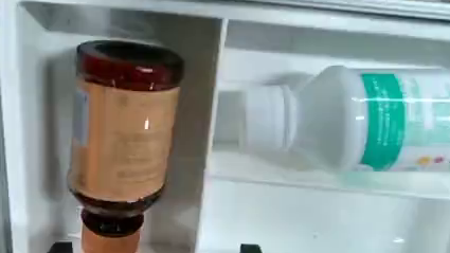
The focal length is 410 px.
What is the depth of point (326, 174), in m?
0.174
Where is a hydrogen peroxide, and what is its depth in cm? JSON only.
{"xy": [390, 121], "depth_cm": 15.3}
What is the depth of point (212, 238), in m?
0.223
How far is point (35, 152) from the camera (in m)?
0.187
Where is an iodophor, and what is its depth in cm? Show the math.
Pixel: (124, 144)
Opposite edges: (71, 148), (169, 155)
Size in pixels = √((169 - 71)² + (155 - 148)²) = 98 px
Physical size ≈ 4.1 cm
Depth = focal length · physical size / size in pixels = 410 · 4.1 / 98 = 17.2 cm
